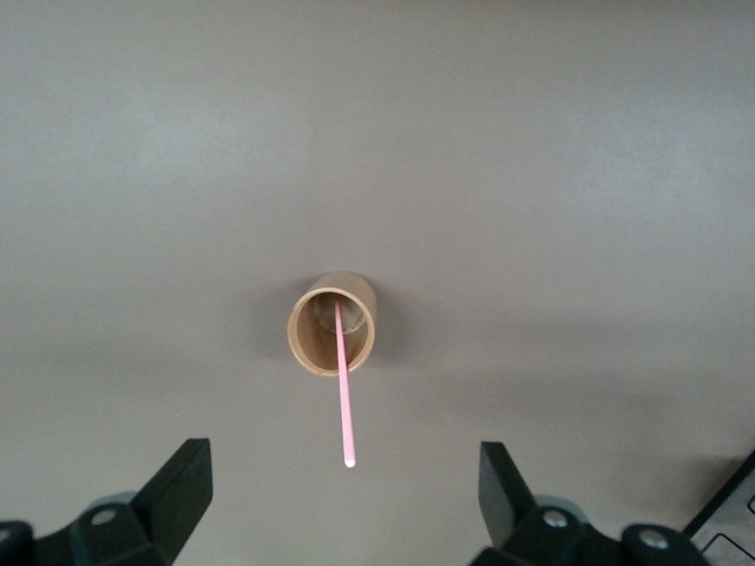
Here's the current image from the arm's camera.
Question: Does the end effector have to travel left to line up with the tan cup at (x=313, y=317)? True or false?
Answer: True

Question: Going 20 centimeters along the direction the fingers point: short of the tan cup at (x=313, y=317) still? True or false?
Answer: True

